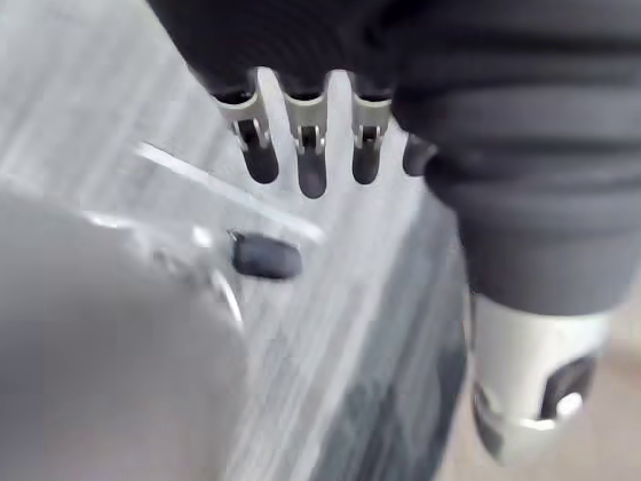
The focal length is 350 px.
The distance between the lens and the spot at x=481, y=348 is 0.076m.
From where the picture was taken, the spot at x=368, y=271 is about 0.668m away.
The scene depth at the spot at x=236, y=112 is 0.137m.
For the spot at x=321, y=412 versus the spot at x=319, y=162, closer to the camera is the spot at x=319, y=162.
Going straight from the spot at x=531, y=261 to the spot at x=267, y=391 covers 0.607m.
Looking through the camera, the spot at x=531, y=261 is about 0.059m away.
From the lens, the spot at x=267, y=391 is about 0.597m away.
The spot at x=321, y=412 and the spot at x=319, y=162 sit about 0.563m from each other.
